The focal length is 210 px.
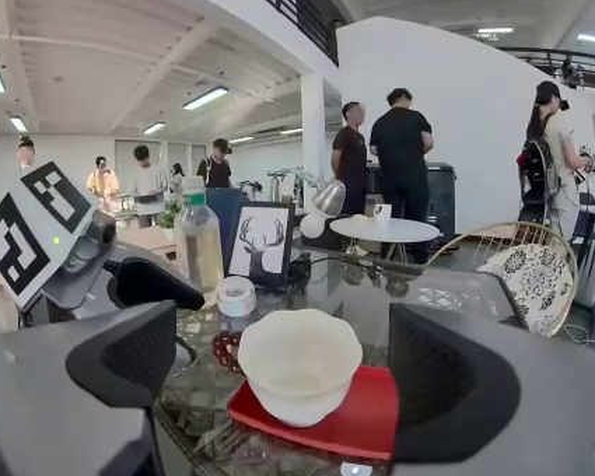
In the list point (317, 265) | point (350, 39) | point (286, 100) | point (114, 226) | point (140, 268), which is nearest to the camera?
point (114, 226)

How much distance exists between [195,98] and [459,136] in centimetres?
408.5

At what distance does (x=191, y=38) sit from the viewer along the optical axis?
4.830 ft

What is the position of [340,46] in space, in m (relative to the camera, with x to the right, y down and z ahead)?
(0.815, -3.230, 2.738)

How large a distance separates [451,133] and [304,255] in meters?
3.110

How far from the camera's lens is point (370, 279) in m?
0.495

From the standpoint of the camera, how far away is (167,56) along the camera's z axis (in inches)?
69.11

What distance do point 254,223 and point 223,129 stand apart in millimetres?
5810

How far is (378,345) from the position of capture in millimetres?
305

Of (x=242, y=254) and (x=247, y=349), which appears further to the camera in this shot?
(x=242, y=254)

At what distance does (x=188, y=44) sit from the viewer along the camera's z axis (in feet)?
4.973

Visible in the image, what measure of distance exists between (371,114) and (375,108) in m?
0.109

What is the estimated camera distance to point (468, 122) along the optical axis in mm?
2185

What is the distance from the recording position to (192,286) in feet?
0.714

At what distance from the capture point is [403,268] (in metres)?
0.533

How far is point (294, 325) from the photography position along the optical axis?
212 mm

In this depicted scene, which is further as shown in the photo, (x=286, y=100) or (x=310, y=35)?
(x=286, y=100)

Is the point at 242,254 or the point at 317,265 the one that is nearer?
the point at 242,254

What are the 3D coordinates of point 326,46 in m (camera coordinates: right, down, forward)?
(0.603, -3.431, 2.918)

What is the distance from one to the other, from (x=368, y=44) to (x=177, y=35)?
2.888 meters

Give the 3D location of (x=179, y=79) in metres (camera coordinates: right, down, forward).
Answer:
(-1.832, -2.437, 2.442)

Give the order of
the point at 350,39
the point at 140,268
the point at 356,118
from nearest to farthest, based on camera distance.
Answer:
the point at 140,268
the point at 356,118
the point at 350,39

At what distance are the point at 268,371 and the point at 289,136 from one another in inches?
230.57
